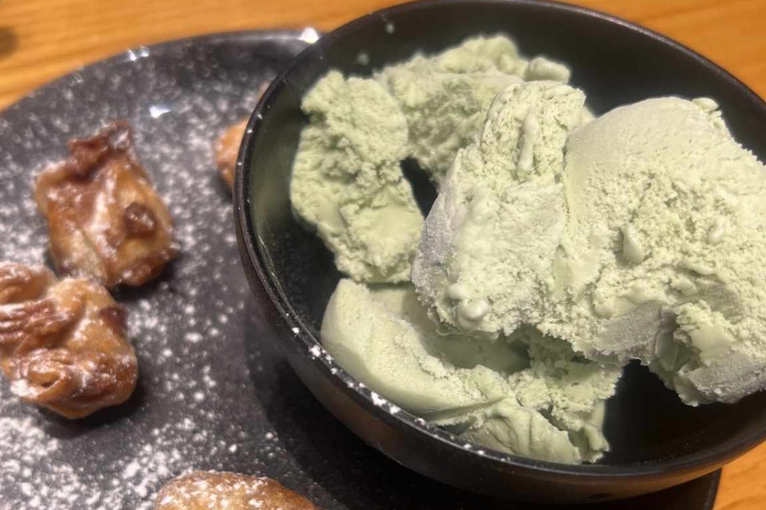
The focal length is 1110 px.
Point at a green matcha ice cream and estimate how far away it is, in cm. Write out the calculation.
Location: (471, 376)
Edges: (323, 320), (598, 427)
Span in the image = √((598 − 323)² + (427 − 320)²) = 295 px
Actual span ≈ 6.7 cm
Distance from the camera = focal length × actual span ÷ span in the image = 1110 × 6.7 ÷ 295 = 25.2 cm
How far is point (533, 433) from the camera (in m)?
0.24
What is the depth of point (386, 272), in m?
0.27
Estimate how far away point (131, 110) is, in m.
0.32
